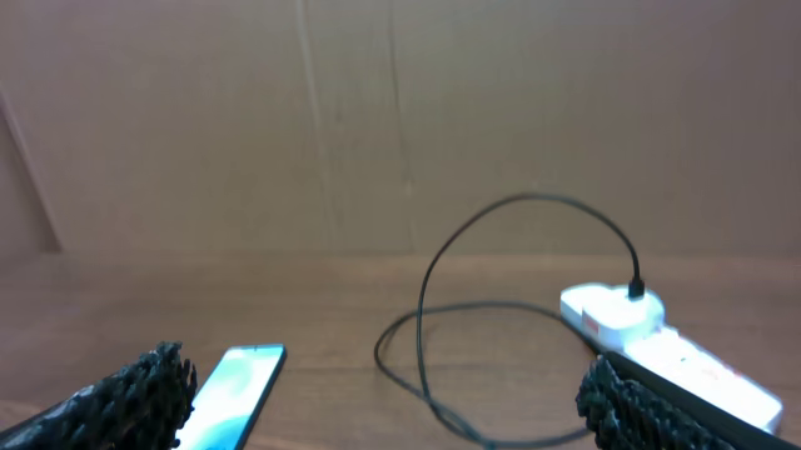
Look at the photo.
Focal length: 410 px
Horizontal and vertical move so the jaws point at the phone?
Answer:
Roughly 167mm left and 256mm down.
